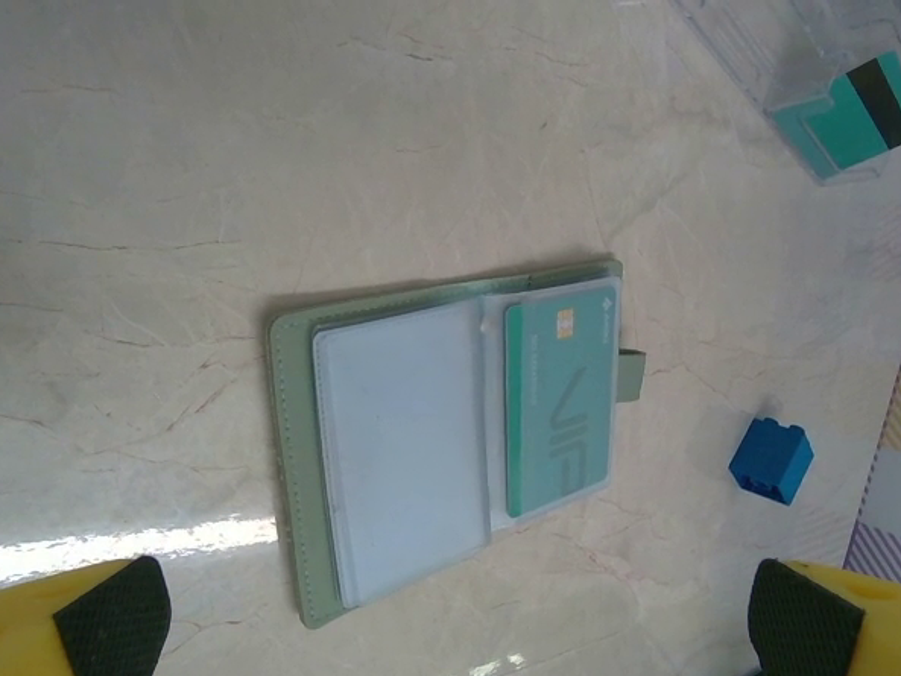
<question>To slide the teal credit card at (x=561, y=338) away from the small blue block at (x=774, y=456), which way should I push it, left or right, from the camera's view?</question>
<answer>Left.</answer>
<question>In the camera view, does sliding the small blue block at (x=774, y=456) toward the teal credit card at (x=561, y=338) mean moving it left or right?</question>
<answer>Left.</answer>
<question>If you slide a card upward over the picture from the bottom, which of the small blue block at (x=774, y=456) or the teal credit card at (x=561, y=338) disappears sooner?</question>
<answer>The small blue block.</answer>
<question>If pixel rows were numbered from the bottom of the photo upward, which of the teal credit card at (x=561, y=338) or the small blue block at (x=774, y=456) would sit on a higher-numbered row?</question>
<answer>The teal credit card.</answer>
